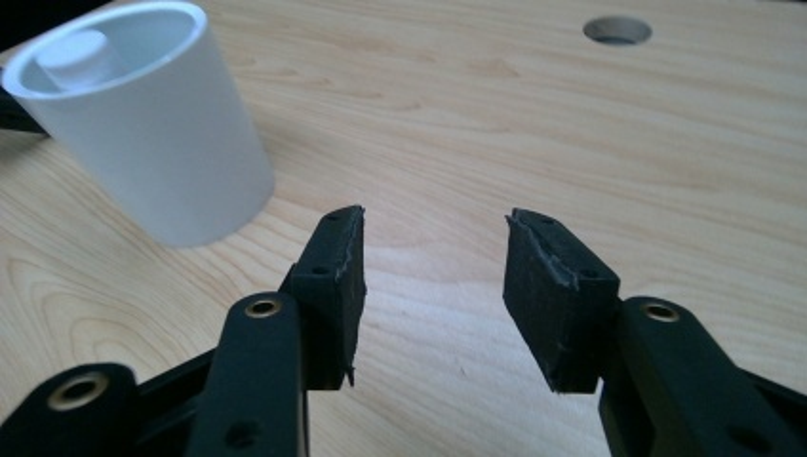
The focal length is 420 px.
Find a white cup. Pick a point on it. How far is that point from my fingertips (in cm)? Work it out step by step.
Where the fingertips would meet: pixel (435, 252), depth ≈ 11.2 cm
White cup: pixel (118, 80), depth ≈ 15.7 cm
Ahead = object depth - fingertip depth = 15.7 - 11.2 = 4.5 cm
Right of the fingertips ≈ -11.8 cm
Down from the fingertips ≈ -6.3 cm
Distance = √(ahead² + right² + down²) = √(4.5² + (-11.8)² + (-6.3)²) = 14.1 cm
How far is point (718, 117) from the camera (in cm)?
24.5
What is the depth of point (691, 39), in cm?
30.2
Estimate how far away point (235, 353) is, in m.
0.06
